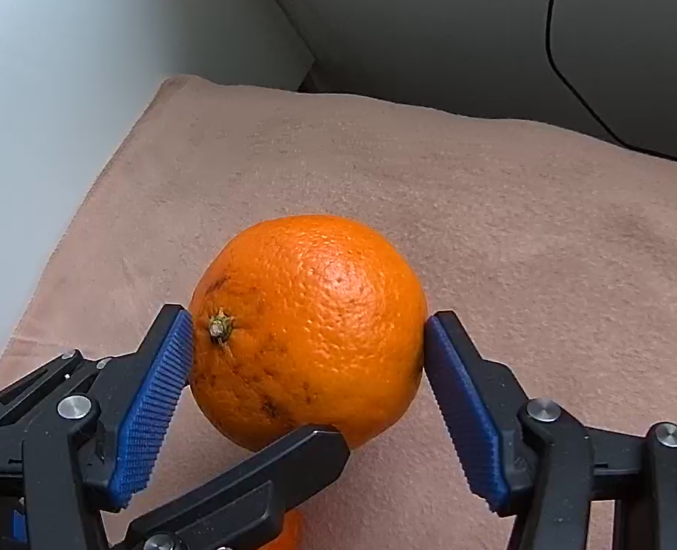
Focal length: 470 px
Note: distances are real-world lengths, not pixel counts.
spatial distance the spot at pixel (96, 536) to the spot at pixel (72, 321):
10 in
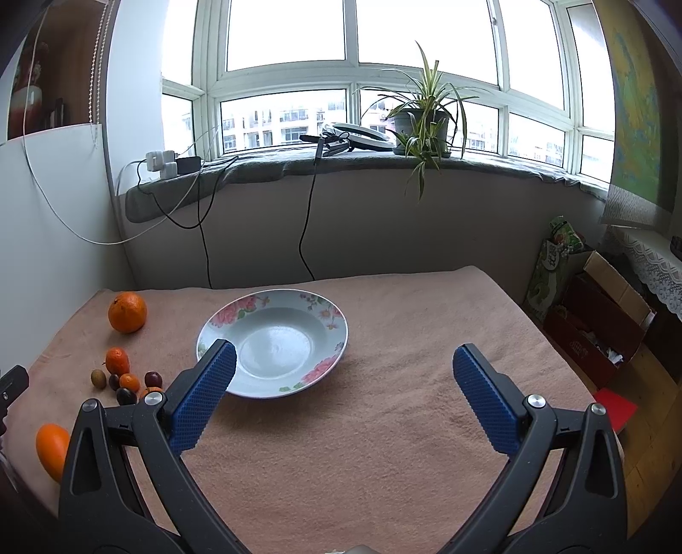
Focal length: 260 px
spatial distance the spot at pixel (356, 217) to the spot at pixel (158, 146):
27 in
